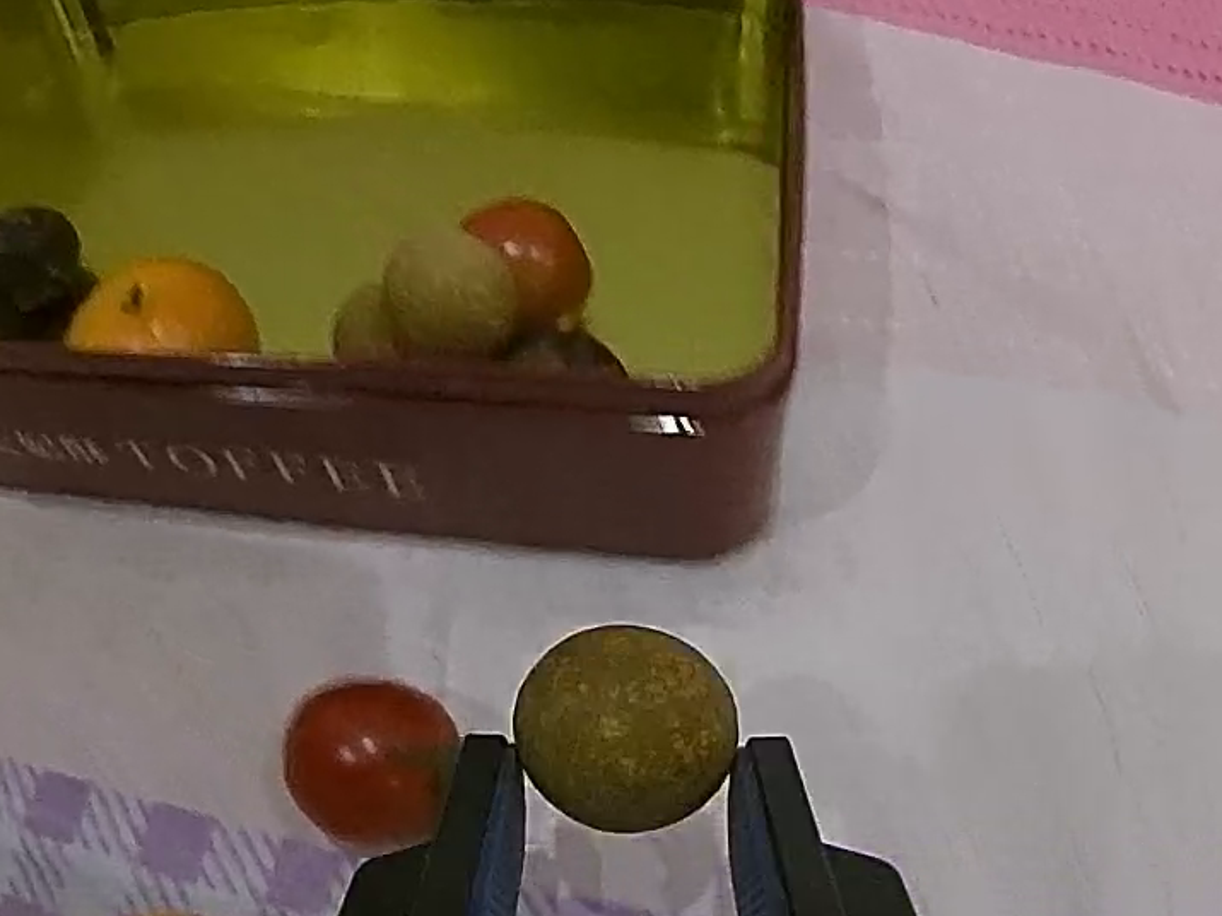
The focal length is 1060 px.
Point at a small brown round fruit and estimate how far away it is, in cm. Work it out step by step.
Location: (443, 284)
Edge pixels: (383, 292), (515, 292)
Span in the image = 515 - 383 = 132 px
Real span: about 2.3 cm
Distance from the camera = focal length * real span / span in the image = 1060 * 2.3 / 132 = 18.5 cm
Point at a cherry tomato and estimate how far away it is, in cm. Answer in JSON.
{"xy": [368, 756], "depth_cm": 15.2}
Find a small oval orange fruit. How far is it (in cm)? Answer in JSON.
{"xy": [168, 308], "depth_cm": 18.6}
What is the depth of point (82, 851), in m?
0.16
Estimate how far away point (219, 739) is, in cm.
17.6
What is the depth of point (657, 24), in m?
0.28
